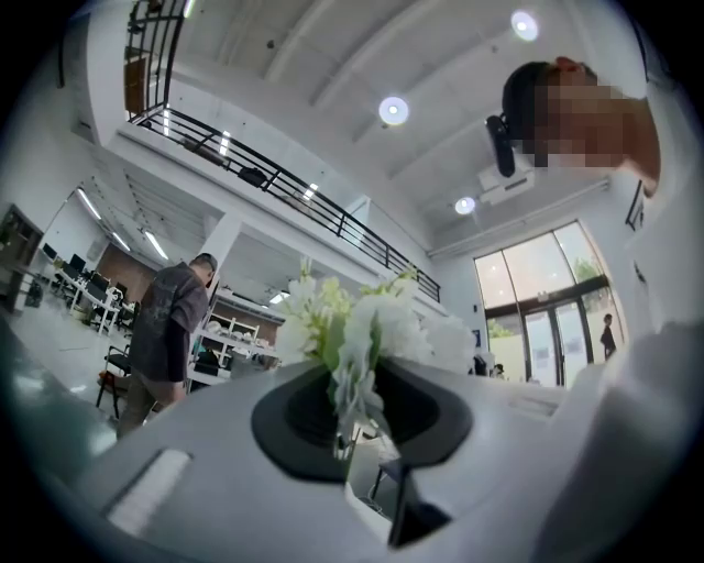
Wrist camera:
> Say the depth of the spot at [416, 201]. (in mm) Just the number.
4933
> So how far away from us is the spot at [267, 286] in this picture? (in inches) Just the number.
135.2
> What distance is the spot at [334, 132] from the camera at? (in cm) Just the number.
364.0
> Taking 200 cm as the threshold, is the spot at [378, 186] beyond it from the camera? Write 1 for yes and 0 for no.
1
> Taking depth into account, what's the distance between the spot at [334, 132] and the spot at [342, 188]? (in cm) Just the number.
175.1
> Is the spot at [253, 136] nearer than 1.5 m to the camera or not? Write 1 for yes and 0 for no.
0
